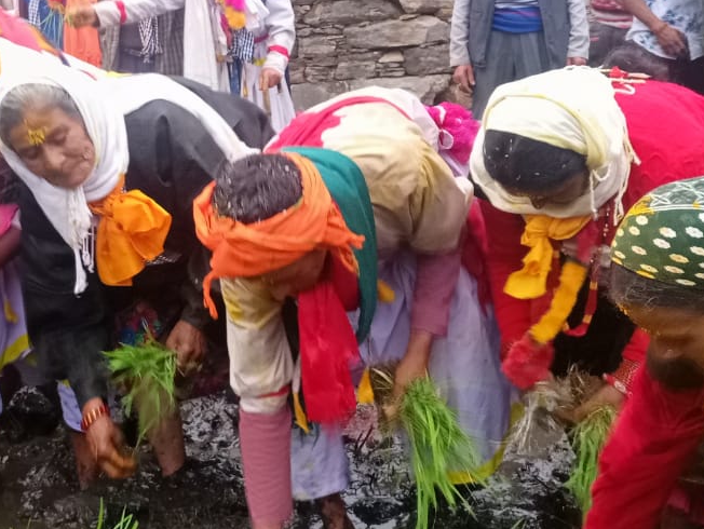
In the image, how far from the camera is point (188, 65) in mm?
5260

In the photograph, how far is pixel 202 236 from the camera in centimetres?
217

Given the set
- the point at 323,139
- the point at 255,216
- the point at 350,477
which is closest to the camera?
the point at 255,216

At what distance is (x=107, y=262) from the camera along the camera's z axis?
2.73m

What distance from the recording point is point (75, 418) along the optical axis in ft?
10.3

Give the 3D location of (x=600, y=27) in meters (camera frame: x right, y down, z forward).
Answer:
(1.57, -1.52, 6.46)

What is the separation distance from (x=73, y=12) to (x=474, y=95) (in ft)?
7.81

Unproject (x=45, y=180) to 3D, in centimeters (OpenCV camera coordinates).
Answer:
(-84, -23, 258)

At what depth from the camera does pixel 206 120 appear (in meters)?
2.86

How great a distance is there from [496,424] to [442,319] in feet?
1.28

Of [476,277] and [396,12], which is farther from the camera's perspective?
[396,12]

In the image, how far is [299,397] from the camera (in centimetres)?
245

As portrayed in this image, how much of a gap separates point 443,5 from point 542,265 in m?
6.67

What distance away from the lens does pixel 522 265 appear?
266 centimetres

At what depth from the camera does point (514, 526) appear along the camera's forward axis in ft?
9.64

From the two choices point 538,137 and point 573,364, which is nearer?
point 538,137

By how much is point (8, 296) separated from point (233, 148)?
2.90 ft

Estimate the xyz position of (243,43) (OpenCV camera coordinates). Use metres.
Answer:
(-0.59, -1.19, 5.20)

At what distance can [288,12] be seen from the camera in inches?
210

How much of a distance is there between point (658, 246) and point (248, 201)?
82 cm

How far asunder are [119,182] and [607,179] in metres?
1.26

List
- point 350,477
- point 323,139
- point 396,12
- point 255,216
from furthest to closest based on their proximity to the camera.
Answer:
1. point 396,12
2. point 350,477
3. point 323,139
4. point 255,216

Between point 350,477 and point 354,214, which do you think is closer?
point 354,214
